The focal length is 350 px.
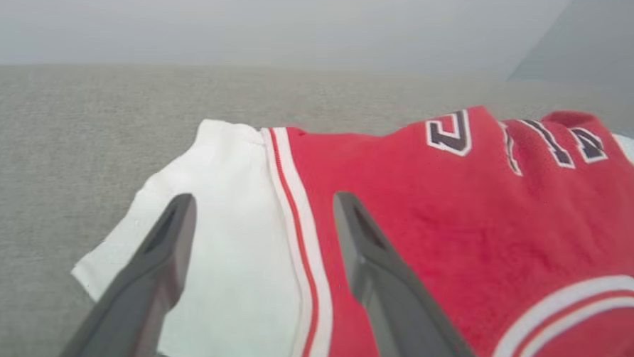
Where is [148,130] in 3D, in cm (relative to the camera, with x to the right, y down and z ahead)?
(-12.9, -3.6, 25.1)

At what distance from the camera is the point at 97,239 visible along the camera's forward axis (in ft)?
0.645

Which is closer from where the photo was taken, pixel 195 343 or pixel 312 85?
pixel 195 343

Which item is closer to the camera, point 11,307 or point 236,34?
point 11,307

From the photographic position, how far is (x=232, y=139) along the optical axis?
0.254m

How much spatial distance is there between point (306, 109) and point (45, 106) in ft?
0.711

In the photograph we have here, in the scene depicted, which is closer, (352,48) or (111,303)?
(111,303)

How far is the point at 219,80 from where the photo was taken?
0.305 meters

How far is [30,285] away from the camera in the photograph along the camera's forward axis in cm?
17.4

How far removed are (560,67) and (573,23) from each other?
0.093 m

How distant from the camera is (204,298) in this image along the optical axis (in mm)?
189

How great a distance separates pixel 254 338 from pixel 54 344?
0.101 m

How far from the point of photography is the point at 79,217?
0.661 ft

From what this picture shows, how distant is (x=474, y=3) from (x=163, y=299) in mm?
543

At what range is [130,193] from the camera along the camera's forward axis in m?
0.218

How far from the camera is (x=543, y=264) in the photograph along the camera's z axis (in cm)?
21.3

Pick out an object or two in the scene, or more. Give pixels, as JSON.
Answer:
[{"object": "garment", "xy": [455, 233]}]

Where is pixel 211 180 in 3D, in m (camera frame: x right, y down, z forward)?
(-0.072, 0.002, 0.231)
